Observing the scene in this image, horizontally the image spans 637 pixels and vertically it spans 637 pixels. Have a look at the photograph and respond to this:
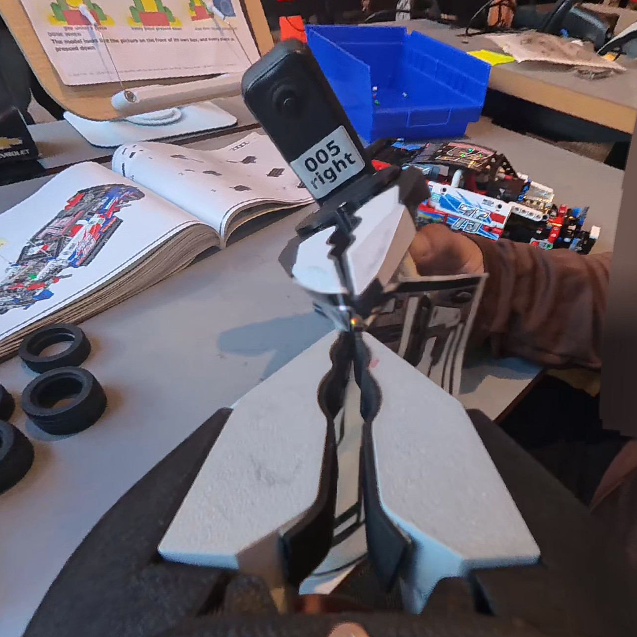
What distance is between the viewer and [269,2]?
203.5 centimetres

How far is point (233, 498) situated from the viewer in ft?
0.233

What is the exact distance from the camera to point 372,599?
0.201 metres

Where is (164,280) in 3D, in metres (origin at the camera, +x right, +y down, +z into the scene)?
(-0.144, -0.031, 0.401)

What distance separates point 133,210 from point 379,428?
40.2 centimetres

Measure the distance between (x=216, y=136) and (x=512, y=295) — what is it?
1.831 feet

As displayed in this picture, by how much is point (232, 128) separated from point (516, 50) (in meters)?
0.521

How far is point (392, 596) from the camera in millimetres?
199

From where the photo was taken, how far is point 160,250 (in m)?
0.385

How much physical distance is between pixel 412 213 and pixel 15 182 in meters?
0.550

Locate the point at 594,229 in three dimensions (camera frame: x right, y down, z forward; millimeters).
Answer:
(314, -97, 440)

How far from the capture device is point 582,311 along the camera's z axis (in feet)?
0.940

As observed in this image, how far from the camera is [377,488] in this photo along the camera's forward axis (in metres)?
0.071

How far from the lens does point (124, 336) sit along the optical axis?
0.342m

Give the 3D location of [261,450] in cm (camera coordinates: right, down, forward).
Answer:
(-1.2, 2.9, 8.2)

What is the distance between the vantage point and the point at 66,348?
13.03 inches

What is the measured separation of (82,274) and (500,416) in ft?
1.197

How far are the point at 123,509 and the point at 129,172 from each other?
505mm

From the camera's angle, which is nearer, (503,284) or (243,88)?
(243,88)
